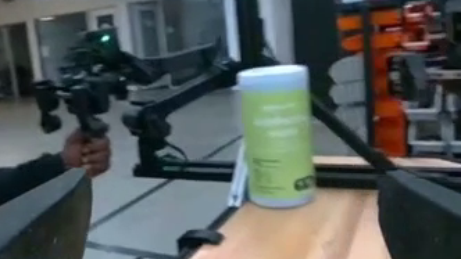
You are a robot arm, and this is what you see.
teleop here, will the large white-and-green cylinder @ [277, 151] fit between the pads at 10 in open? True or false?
true
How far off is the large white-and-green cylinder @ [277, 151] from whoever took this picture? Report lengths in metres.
It's 0.666 m away.
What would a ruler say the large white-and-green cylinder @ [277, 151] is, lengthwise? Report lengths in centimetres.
About 21.0 cm, I think.
